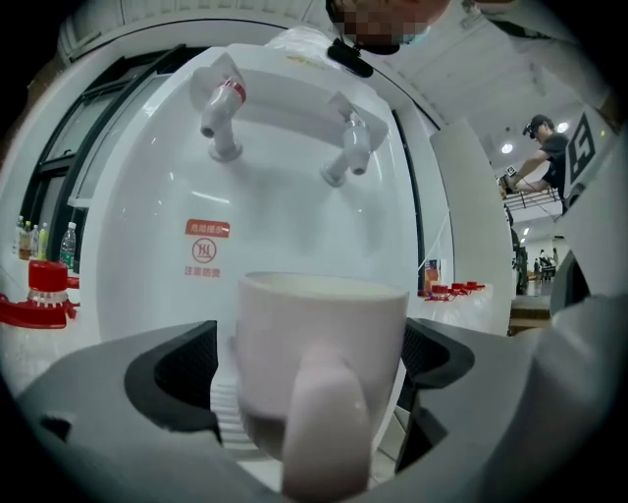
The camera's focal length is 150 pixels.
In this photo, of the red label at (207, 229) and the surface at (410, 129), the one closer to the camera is the red label at (207, 229).
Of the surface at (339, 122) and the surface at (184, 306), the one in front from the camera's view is the surface at (184, 306).
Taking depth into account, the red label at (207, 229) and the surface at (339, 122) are 17.7 cm apart.
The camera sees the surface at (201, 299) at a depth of 8.7 cm.
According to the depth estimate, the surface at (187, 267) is 8.6 cm from the camera.
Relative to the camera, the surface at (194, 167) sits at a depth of 9.2 cm.
